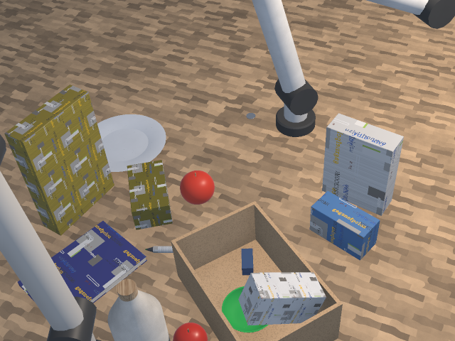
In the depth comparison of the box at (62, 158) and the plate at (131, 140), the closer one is the box.
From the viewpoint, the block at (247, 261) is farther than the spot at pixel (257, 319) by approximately 0.20 m.
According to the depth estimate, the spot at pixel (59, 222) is 1.37 m from the camera.
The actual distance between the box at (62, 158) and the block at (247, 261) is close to 0.46 m.
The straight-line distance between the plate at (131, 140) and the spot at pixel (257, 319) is 0.72 m.
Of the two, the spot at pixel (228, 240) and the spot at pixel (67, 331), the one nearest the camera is the spot at pixel (67, 331).
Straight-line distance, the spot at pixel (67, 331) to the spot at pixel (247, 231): 0.46 m.
